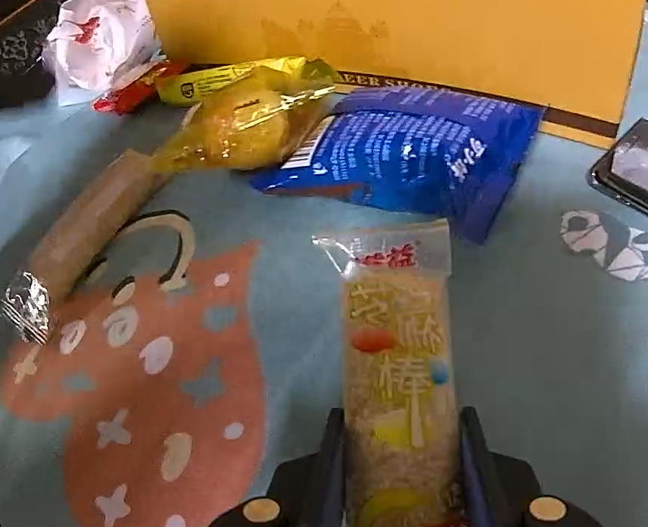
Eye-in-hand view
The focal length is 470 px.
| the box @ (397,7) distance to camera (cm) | 20.6 |
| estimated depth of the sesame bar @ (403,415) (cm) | 10.6 |
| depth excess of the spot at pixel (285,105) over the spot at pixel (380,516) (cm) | 10.6 |
